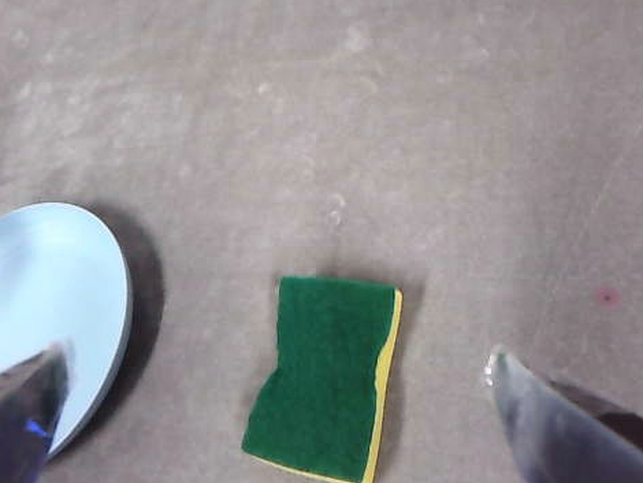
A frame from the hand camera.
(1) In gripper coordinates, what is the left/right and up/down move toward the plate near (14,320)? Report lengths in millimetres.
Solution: 196 to the left / 144 down
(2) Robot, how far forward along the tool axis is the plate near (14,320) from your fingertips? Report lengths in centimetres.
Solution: 28.9
